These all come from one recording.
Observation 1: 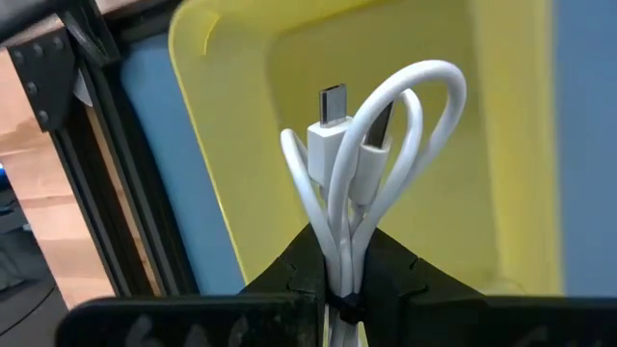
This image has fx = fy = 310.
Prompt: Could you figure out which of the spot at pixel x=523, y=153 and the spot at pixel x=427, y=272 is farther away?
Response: The spot at pixel x=523, y=153.

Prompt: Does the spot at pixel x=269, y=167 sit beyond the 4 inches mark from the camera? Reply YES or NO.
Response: YES.

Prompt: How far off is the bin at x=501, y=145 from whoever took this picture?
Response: About 6.5 inches.

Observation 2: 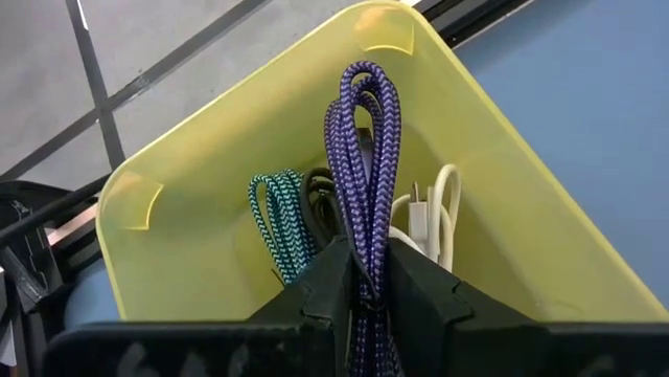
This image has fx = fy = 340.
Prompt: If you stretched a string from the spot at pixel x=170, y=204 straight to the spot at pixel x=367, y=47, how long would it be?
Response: About 4.2 inches.

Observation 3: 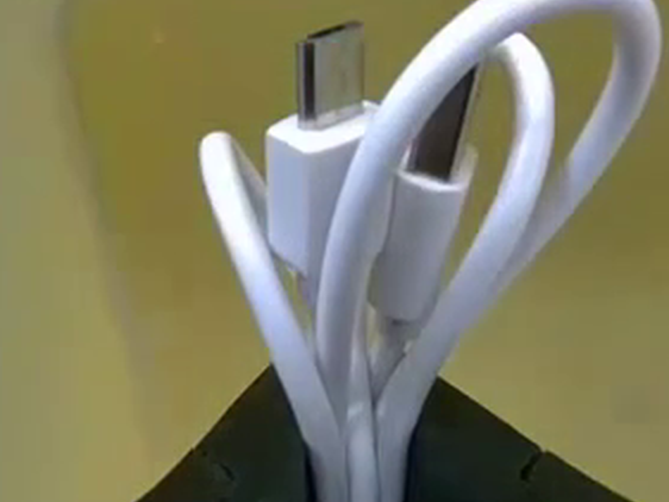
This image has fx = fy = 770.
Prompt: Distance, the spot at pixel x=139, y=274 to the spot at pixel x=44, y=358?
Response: About 1.0 inches.

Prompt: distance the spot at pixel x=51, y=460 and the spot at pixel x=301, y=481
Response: About 3.6 inches.

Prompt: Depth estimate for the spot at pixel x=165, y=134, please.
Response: About 6.0 inches.

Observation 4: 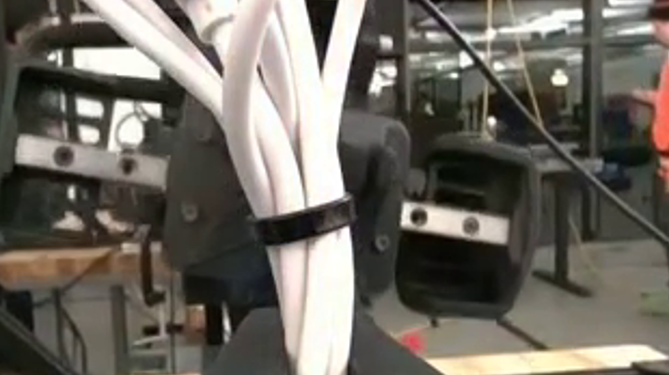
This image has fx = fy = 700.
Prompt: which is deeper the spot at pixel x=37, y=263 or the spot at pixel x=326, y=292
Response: The spot at pixel x=37, y=263.

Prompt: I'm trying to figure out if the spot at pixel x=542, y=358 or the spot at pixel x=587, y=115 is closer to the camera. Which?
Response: The spot at pixel x=542, y=358.

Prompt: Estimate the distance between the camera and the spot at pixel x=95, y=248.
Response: About 57.3 inches.

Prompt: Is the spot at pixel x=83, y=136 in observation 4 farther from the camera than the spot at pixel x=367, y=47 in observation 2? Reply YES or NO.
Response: YES.

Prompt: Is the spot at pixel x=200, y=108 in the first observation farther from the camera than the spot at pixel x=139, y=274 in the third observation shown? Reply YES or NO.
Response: NO.

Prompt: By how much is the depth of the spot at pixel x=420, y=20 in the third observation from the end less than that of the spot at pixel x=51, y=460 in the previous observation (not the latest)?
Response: 1.3 inches.

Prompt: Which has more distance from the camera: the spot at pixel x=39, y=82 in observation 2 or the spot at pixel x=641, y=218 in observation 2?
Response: The spot at pixel x=39, y=82 in observation 2.

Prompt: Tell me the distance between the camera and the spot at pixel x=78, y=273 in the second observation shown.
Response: About 7.5 inches.

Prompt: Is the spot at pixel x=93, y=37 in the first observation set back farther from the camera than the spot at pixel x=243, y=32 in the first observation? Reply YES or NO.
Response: YES.

